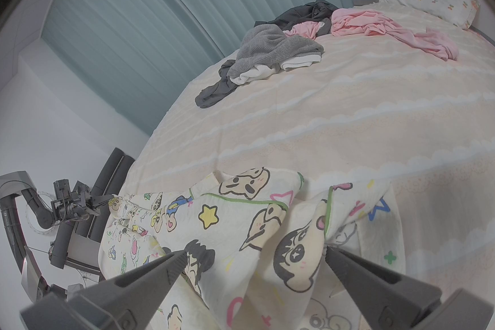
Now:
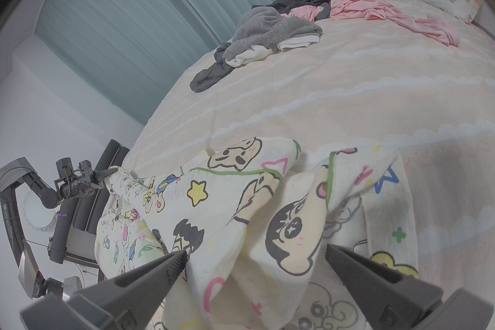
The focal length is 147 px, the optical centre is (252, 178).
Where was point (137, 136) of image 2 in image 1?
[141, 146]
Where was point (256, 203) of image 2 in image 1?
[268, 232]
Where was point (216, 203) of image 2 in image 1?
[227, 228]
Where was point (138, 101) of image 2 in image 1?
[143, 111]
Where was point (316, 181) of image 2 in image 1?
[316, 215]
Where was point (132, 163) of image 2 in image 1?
[138, 175]
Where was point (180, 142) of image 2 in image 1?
[187, 160]
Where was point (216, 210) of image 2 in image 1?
[228, 235]
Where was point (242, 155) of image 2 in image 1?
[251, 184]
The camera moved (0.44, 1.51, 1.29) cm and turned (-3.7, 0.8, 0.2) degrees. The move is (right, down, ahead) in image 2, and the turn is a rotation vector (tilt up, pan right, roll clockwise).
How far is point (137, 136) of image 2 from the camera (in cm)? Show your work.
In image 1: (141, 146)
Lens distortion: too large to triangulate
Estimated depth ≈ 179.7 cm
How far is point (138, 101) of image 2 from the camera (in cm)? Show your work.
In image 1: (143, 111)
Lens distortion: too large to triangulate
Estimated depth ≈ 152.9 cm
